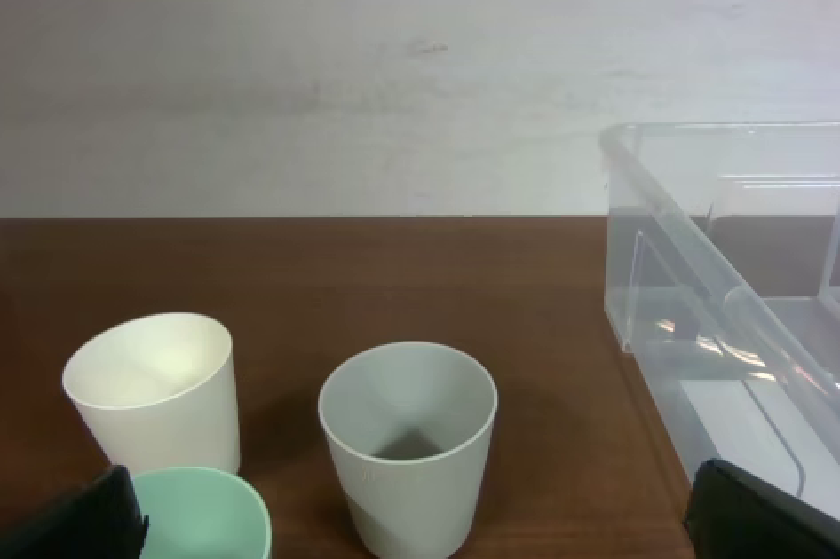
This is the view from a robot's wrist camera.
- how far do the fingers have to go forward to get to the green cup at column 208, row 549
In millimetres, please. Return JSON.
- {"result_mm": 92}
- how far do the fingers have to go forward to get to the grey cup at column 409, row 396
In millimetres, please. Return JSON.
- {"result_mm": 168}
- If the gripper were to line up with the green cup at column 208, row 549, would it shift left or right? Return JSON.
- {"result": "left"}
